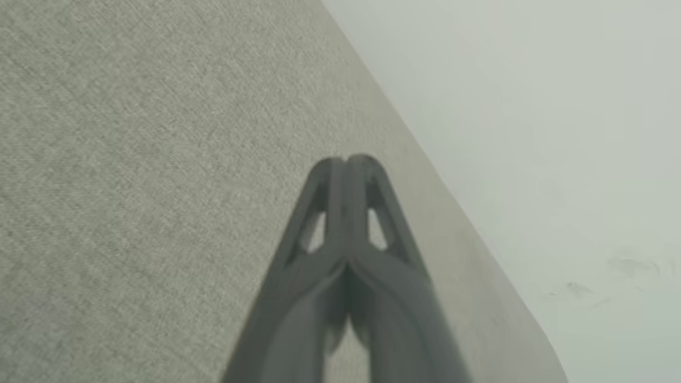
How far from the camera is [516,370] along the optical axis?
51.1cm

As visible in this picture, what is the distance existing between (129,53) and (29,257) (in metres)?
0.093

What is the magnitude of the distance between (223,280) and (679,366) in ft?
3.537

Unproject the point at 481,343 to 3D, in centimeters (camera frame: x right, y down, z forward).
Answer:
(10.7, 11.4, 45.0)

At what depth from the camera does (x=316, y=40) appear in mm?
389

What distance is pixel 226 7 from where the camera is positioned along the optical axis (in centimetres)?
30.6

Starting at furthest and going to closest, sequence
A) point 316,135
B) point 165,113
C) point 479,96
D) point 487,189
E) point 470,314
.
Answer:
point 487,189, point 479,96, point 470,314, point 316,135, point 165,113

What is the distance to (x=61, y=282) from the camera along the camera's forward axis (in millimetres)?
183

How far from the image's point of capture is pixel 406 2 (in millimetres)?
640

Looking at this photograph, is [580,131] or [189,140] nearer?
[189,140]

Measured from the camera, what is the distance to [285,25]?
1.179ft

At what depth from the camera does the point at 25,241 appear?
0.582 ft

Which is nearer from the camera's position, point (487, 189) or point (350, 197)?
point (350, 197)

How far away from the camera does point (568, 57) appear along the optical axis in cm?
65.9

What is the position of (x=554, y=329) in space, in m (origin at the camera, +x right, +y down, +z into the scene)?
(0.370, 0.236, 1.013)

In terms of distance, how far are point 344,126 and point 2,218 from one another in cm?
23.0

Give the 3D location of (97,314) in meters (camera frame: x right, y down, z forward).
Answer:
(-0.075, 0.038, 0.191)

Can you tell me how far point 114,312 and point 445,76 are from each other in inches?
22.53

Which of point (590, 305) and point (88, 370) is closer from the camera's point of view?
point (88, 370)

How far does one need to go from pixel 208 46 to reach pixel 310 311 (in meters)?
0.227

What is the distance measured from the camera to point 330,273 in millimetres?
81

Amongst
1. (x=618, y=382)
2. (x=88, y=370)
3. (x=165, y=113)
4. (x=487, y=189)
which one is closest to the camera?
(x=88, y=370)

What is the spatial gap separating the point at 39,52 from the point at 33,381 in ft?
0.345
